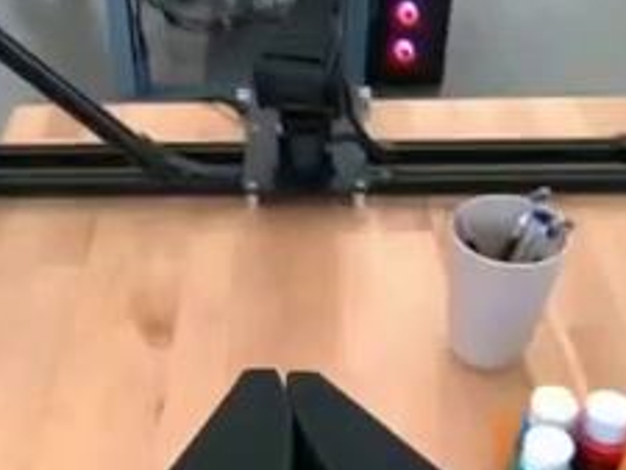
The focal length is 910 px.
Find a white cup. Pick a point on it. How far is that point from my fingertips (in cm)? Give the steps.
Where the fingertips would meet: at (292, 412), depth ≈ 10.9 cm
White cup: at (502, 290), depth ≈ 66.0 cm
Forward = object depth − fingertip depth = 66.0 − 10.9 = 55.1 cm
Right of the fingertips ≈ 20.7 cm
Down from the fingertips ≈ 0.5 cm
Straight-line distance = √(forward² + right² + down²) = √(55.1² + 20.7² + 0.5²) = 58.9 cm
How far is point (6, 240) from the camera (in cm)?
89.5
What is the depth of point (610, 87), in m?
2.695
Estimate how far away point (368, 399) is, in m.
0.707
